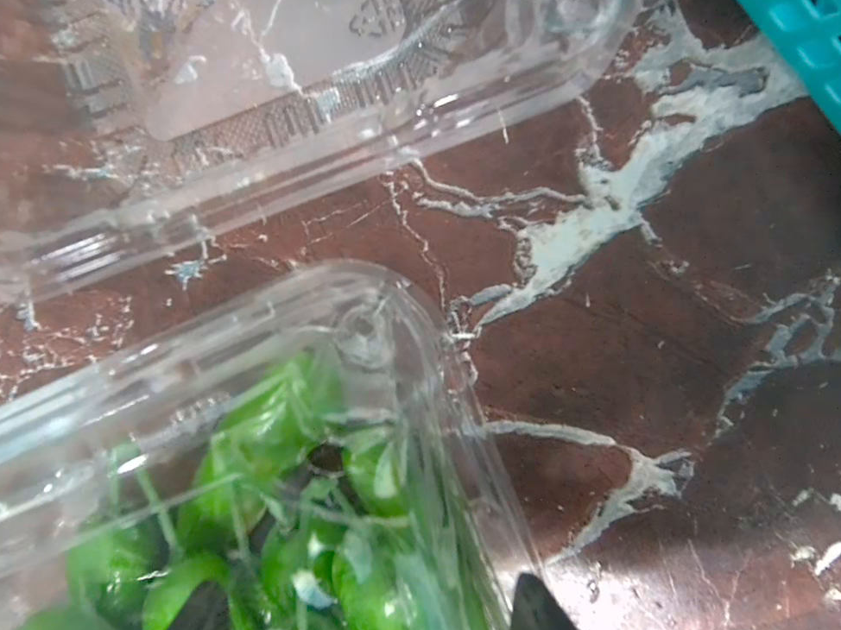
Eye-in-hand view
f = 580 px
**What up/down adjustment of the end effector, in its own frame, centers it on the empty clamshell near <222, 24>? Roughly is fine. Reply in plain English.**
It's 3 inches up in the gripper's frame.

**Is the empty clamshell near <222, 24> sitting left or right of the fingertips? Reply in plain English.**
left

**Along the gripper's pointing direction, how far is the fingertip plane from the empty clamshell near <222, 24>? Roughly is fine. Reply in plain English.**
Approx. 4 inches.

